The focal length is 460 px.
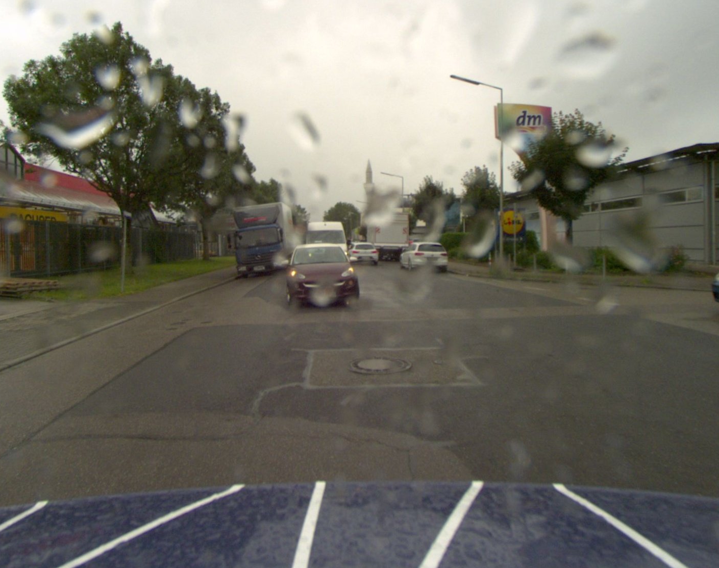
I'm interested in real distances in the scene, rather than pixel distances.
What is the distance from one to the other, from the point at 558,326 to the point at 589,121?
14.9m

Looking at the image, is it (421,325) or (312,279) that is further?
(312,279)

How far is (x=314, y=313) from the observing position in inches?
409

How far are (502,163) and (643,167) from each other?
25.9ft

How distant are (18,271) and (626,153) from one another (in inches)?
966

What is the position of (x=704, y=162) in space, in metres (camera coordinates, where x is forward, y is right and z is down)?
(20.58, 14.37, -5.21)

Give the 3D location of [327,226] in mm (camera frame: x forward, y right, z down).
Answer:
(22711, -1688, -2885)

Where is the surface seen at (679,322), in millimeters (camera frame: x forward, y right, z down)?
(8815, 5585, 635)

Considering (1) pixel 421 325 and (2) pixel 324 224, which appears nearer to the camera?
(1) pixel 421 325

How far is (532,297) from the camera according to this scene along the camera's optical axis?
485 inches

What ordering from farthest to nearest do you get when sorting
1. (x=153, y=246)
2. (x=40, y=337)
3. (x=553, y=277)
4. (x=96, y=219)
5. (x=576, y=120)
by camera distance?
(x=96, y=219) → (x=153, y=246) → (x=576, y=120) → (x=553, y=277) → (x=40, y=337)

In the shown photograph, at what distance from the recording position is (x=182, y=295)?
15.3 metres

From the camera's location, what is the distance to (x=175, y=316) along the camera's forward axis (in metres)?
10.7

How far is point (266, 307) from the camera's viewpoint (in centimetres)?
1185

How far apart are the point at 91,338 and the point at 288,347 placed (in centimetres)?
427

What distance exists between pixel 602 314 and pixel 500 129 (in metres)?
17.1

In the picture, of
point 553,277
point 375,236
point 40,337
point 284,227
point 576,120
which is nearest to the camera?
point 40,337

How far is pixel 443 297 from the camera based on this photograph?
12.9 m

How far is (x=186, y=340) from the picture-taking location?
7972 millimetres

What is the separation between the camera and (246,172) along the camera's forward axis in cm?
3336

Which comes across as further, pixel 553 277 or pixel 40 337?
pixel 553 277

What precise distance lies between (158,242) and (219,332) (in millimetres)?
26168

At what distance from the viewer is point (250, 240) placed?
75.5 feet
